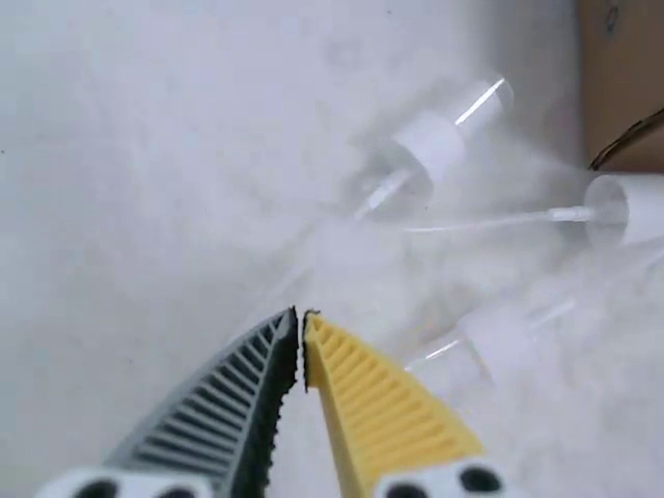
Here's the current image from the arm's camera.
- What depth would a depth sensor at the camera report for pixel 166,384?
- 15.6 centimetres
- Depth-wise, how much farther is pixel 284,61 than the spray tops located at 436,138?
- 2.4 centimetres
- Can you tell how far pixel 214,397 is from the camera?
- 9.6 centimetres
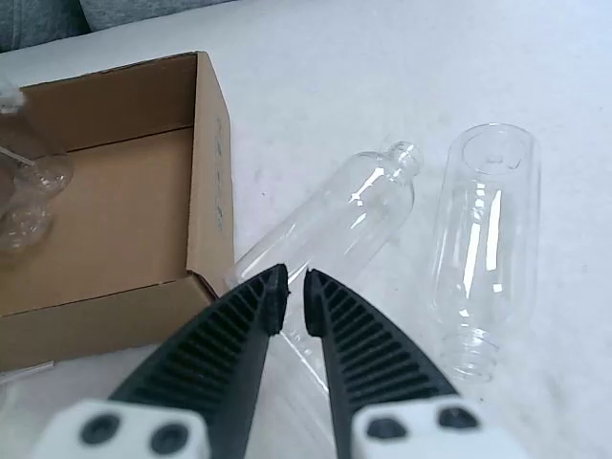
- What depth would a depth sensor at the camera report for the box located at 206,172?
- 21.5 centimetres
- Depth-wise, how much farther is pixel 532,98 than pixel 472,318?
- 9.0 centimetres
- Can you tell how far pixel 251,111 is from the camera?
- 31.8 centimetres
